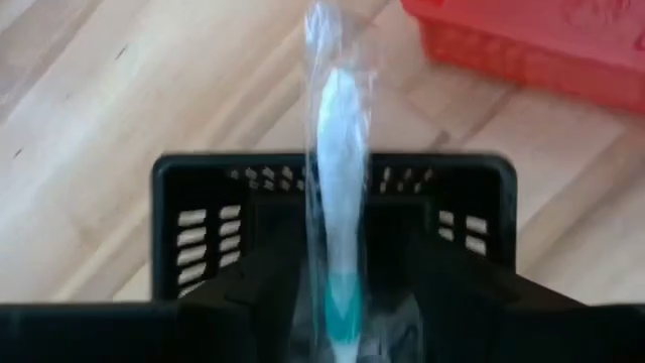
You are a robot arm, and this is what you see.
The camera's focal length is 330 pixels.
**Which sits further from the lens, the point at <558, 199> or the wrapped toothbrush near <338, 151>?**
the point at <558, 199>

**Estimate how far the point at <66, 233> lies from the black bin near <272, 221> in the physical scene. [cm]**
11.3 centimetres

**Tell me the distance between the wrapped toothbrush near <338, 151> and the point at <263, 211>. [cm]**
7.4 centimetres

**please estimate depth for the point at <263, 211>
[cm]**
15.3 centimetres

